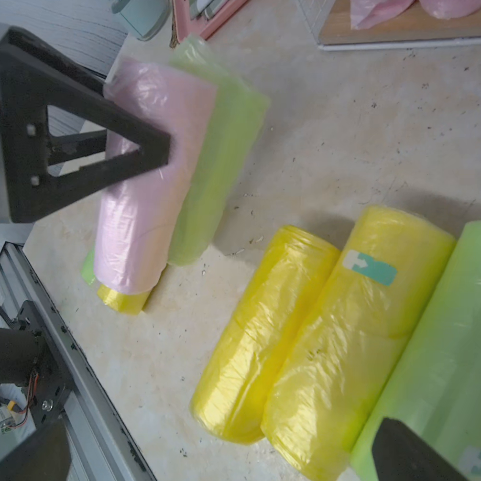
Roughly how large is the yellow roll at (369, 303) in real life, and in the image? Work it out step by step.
Physical size ≈ 13.4 cm
Edge pixels: (291, 463), (413, 215)
Apparent size = √((413 - 291)² + (463 - 215)²) = 276 px
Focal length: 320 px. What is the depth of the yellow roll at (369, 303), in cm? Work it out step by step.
Distance from the camera = focal length × physical size / apparent size = 320 × 13.4 / 276 = 15.5 cm
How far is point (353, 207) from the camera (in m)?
0.231
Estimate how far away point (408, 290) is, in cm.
15.6
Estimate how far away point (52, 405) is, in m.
0.362
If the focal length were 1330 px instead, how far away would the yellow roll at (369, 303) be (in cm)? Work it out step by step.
Distance from the camera = focal length × physical size / apparent size = 1330 × 13.4 / 276 = 64.6 cm
